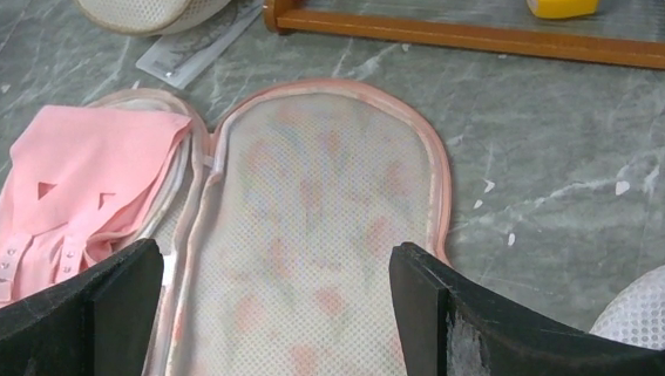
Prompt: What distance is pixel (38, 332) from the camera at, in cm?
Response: 8 centimetres

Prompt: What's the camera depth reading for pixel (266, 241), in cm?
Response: 37 centimetres

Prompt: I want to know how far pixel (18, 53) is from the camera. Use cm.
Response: 56 centimetres

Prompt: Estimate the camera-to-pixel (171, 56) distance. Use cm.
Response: 49 centimetres

